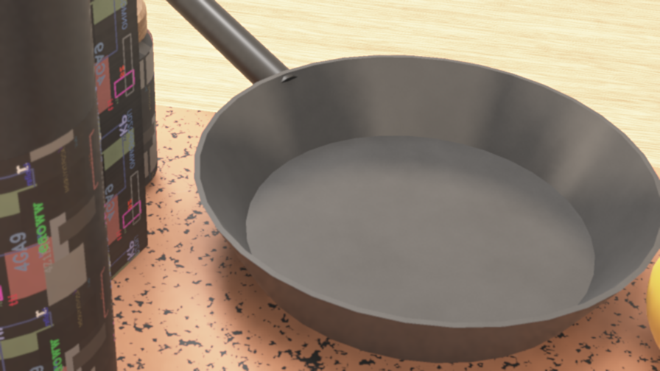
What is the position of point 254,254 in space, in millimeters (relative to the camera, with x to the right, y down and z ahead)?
(-39, 35, 525)

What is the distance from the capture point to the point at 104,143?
0.46 metres

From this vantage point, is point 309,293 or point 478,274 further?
point 478,274

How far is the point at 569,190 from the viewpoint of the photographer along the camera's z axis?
58.3 centimetres

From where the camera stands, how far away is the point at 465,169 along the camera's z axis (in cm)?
60.1

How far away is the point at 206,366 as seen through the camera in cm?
46.5

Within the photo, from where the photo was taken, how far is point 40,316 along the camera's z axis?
35.8cm

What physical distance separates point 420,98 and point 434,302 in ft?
0.54

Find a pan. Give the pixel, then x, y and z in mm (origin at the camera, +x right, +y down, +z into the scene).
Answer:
[420,198], at (51, 7, 575)

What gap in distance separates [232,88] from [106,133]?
1999 mm

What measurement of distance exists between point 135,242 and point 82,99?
0.628 ft

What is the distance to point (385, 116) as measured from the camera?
0.62 meters

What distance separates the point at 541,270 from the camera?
0.53 meters

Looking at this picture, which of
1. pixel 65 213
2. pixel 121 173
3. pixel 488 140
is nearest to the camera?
pixel 65 213

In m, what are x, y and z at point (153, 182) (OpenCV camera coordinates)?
(-0.099, -0.001, 0.577)

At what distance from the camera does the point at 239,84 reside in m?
2.46

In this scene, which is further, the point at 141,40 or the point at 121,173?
the point at 141,40

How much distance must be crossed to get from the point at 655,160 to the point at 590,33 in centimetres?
62.3
